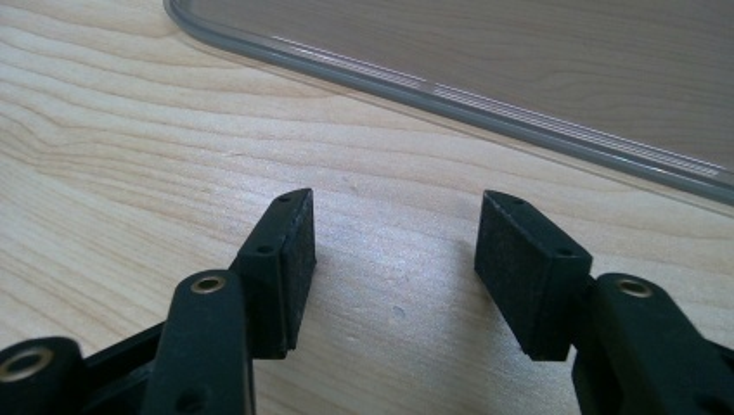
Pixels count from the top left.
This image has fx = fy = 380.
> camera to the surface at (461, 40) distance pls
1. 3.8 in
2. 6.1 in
2. 6.1 in
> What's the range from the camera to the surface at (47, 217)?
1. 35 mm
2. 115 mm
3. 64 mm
2. 115 mm
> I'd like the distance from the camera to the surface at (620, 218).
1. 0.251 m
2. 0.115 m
2. 0.115 m
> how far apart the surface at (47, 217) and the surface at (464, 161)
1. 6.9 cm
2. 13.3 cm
2. 13.3 cm
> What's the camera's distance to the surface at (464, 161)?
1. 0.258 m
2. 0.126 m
2. 0.126 m
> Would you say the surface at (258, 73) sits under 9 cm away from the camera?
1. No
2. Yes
1. No
